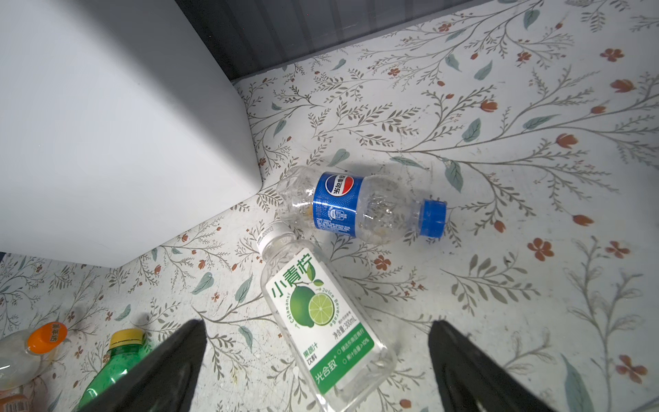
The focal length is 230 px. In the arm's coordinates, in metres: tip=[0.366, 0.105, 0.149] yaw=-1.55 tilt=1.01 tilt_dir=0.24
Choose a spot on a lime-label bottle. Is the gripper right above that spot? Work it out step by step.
Lime-label bottle: pixel (321, 320)
Going straight down, the gripper lands at: (356, 335)
Error right in the image ≈ -0.028 m
Error up in the image ≈ 0.010 m
Image right, in the arm's axes = (cos(yaw), sin(yaw)) = (cos(-1.55), sin(-1.55)) = (0.021, -1.000)
Image up, in the arm's axes = (-sin(yaw), cos(yaw)) = (1.000, 0.021)
Move = error right * image right + error up * image up = -0.028 * (0.021, -1.000) + 0.010 * (1.000, 0.021) = (0.009, 0.028) m
Target = tip + move = (0.366, 0.105) + (0.009, 0.028) = (0.375, 0.133) m
Length of the move = sqrt(0.009^2 + 0.028^2) = 0.029 m
Lined up (within 0.02 m)? 0.029 >= 0.02, so no
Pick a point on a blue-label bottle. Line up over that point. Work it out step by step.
Blue-label bottle: pixel (359, 208)
Going straight down, the gripper lands at: (356, 335)
Error right in the image ≈ 0.014 m
Error up in the image ≈ 0.090 m
Image right, in the arm's axes = (cos(yaw), sin(yaw)) = (cos(-1.55), sin(-1.55)) = (0.021, -1.000)
Image up, in the arm's axes = (-sin(yaw), cos(yaw)) = (1.000, 0.021)
Move = error right * image right + error up * image up = 0.014 * (0.021, -1.000) + 0.090 * (1.000, 0.021) = (0.090, -0.012) m
Target = tip + move = (0.366, 0.105) + (0.090, -0.012) = (0.456, 0.093) m
Length of the move = sqrt(0.090^2 + (-0.012)^2) = 0.091 m
Already lined up (within 0.02 m)? 0.091 >= 0.02, so no
